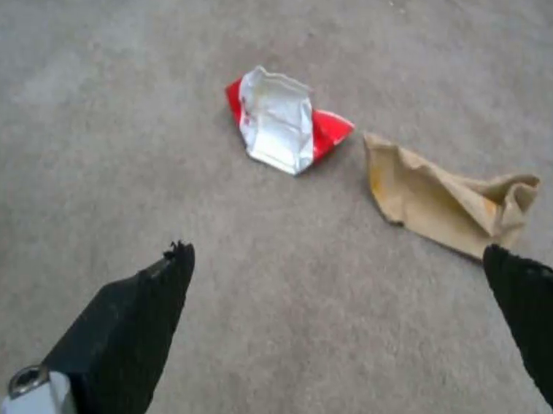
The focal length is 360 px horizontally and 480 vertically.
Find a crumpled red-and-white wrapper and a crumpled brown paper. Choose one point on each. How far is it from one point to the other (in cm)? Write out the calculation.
Crumpled red-and-white wrapper: pixel (281, 122), depth ≈ 40.5 cm
Crumpled brown paper: pixel (450, 199), depth ≈ 37.2 cm
Difference in the image plane ≈ 19.4 cm
Depth difference = 40.5 − 37.2 = 3.3 cm
Straight-line distance = √(difference in the image plane² + depth difference²) = √(19.4² + 3.3²) = 19.7 cm
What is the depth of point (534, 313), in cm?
9.7
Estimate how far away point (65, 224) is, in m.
0.341
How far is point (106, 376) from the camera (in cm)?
7.9
